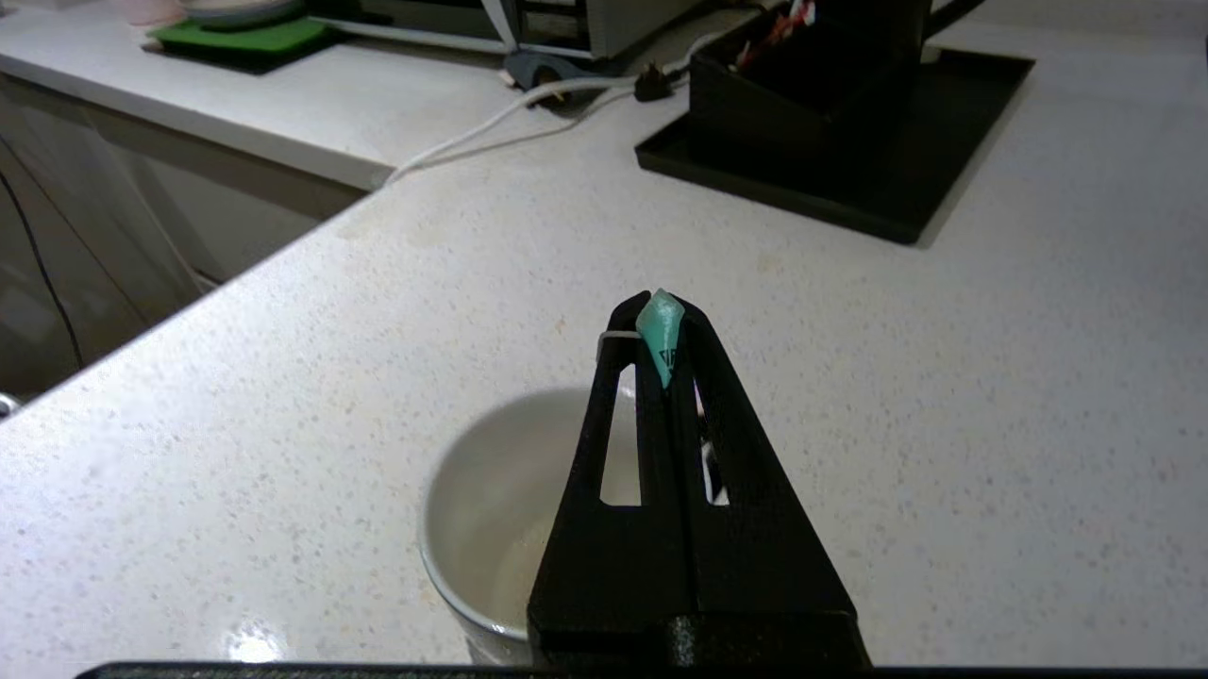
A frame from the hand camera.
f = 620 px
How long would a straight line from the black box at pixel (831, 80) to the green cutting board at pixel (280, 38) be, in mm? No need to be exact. 741 millimeters
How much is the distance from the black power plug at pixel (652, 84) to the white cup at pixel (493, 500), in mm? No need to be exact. 537 millimeters
